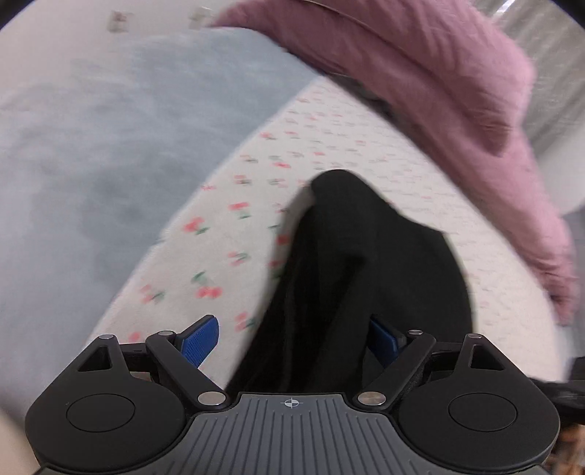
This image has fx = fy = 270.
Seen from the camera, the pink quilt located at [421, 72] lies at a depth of 44 centimeters.
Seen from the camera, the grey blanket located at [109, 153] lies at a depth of 15 centimeters.
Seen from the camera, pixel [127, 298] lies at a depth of 12 centimeters.
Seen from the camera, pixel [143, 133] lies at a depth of 18 centimeters.
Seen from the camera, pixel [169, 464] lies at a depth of 4 centimeters.
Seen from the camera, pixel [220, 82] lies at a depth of 27 centimeters.
